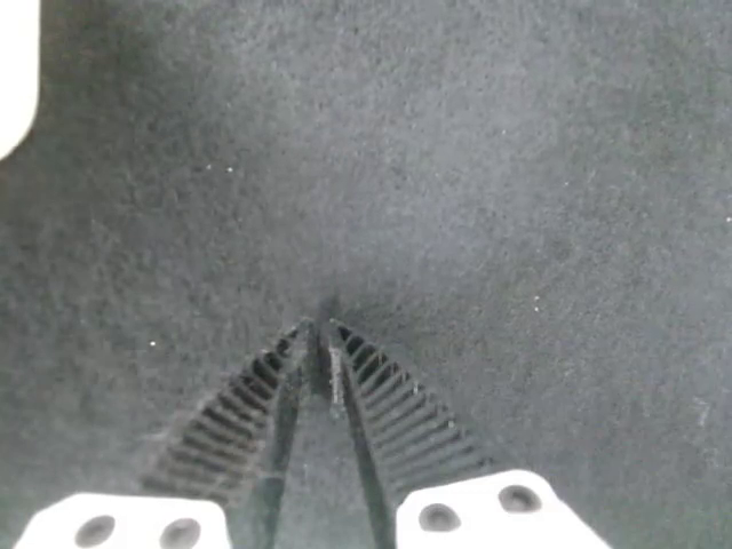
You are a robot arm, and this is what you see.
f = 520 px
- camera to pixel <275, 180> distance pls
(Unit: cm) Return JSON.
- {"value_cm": 12.0}
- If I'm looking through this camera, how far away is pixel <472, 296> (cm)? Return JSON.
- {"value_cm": 12.8}
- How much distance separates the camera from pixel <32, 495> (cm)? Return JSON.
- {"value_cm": 12.1}
